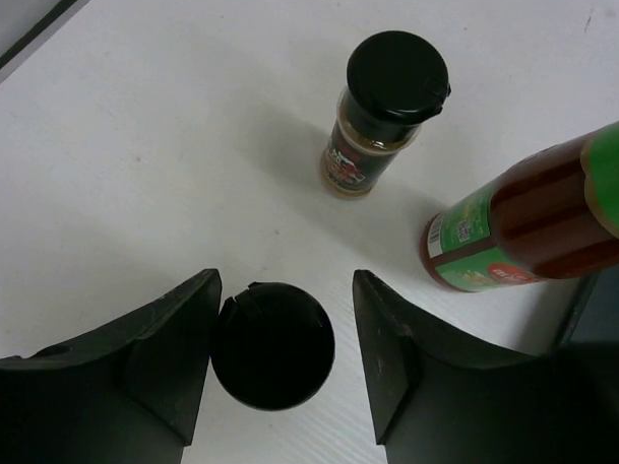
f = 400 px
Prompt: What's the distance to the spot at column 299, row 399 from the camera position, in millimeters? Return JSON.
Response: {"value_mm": 126}

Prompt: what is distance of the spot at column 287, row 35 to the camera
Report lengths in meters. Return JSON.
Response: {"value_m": 0.275}

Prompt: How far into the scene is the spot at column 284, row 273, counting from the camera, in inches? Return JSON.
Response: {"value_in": 9.3}

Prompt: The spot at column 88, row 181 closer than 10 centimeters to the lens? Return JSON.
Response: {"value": false}

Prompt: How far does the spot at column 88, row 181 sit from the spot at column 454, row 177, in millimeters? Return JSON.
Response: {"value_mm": 232}

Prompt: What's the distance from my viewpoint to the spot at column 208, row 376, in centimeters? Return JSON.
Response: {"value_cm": 21.9}

